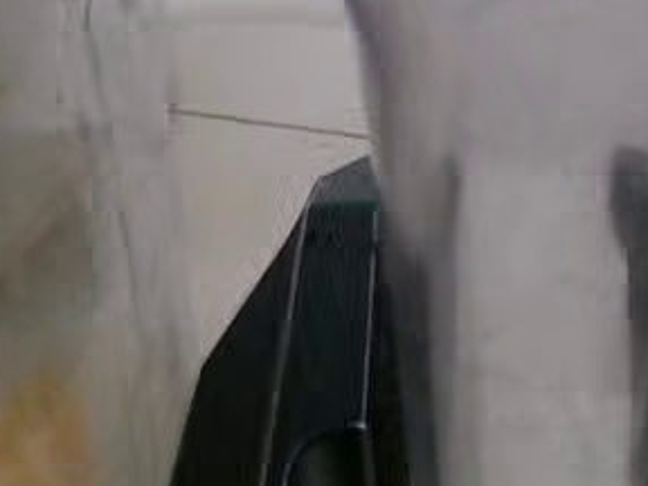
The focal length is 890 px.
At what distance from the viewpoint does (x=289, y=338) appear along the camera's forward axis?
65mm

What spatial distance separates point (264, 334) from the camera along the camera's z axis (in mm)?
66

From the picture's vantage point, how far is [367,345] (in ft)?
0.213

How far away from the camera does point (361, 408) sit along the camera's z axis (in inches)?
2.43

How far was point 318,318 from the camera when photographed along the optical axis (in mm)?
66
